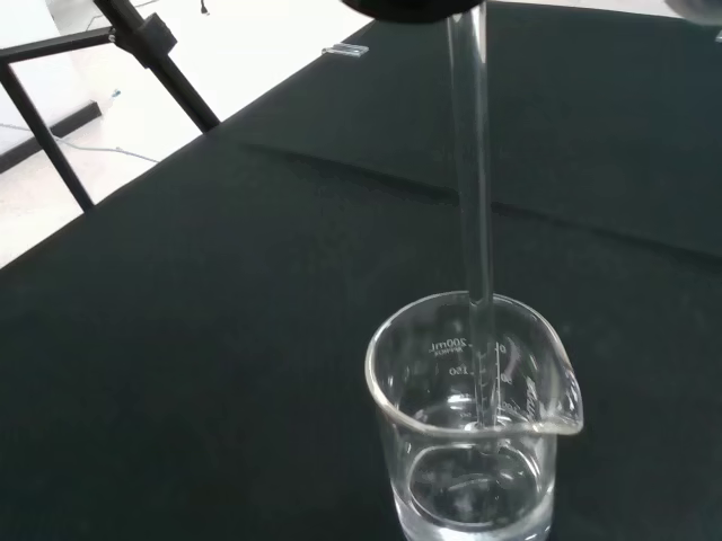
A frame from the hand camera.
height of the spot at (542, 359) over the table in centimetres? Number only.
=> 8.6
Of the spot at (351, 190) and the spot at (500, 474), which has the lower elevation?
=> spot at (351, 190)
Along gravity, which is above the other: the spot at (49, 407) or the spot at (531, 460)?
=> spot at (531, 460)
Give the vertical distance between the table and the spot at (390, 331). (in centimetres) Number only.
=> 9.6
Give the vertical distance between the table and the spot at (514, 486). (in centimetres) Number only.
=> 2.9
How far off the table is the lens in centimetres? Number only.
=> 27.5
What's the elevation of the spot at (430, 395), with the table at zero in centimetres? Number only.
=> 5.1
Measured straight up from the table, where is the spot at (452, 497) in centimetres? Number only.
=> 3.7
